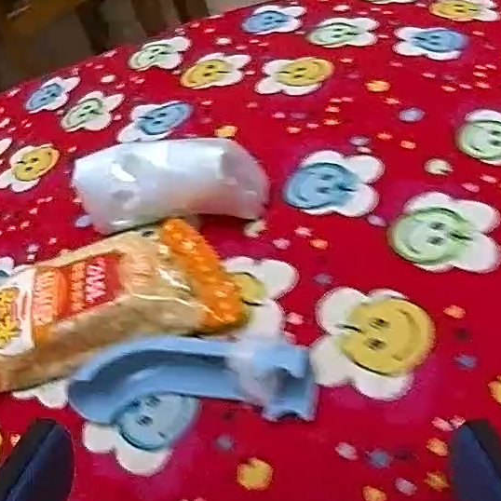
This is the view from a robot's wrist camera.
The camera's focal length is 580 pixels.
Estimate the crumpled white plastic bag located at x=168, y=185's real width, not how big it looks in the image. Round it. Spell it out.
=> Three centimetres.
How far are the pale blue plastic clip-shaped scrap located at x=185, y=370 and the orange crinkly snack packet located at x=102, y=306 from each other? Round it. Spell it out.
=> Three centimetres.
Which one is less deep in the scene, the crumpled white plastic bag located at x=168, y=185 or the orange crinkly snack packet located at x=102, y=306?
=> The orange crinkly snack packet.
